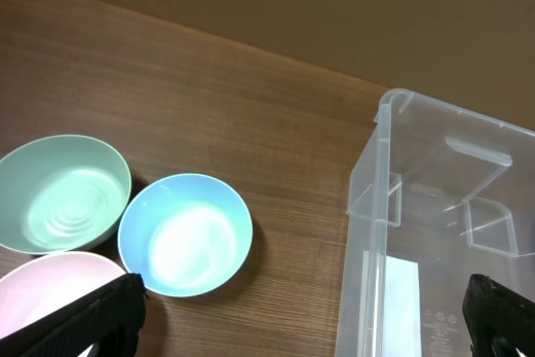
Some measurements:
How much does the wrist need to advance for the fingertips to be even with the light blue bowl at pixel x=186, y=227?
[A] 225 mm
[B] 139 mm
A
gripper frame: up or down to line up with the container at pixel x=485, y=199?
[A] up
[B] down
B
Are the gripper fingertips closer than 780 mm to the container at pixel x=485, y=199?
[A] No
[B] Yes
B
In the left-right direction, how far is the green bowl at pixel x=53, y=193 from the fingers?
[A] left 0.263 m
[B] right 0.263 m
A
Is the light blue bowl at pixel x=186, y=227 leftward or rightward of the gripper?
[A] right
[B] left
B
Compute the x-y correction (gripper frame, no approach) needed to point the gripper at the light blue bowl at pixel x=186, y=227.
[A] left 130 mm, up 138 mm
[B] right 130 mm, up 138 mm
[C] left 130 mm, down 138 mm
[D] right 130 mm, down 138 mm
C
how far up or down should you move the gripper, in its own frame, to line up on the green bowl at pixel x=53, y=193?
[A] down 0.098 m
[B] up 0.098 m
A
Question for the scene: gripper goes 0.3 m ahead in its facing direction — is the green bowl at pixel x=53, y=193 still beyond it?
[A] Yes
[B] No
B
